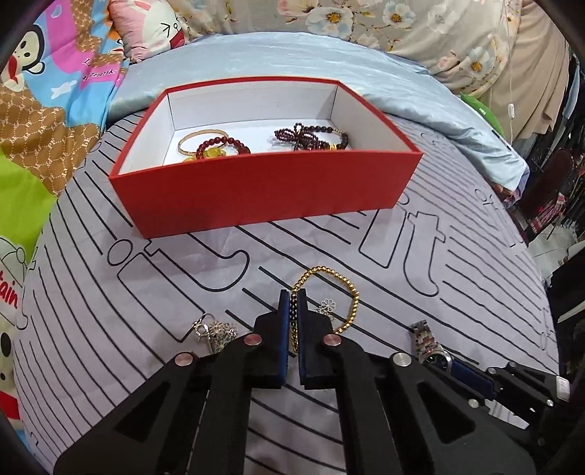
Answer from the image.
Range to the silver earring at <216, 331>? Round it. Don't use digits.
Twelve centimetres

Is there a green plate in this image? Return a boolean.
False

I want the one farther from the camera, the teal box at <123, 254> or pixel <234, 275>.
Not in frame

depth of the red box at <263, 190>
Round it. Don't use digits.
Fourteen centimetres

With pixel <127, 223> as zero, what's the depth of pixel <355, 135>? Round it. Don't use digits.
Eight centimetres

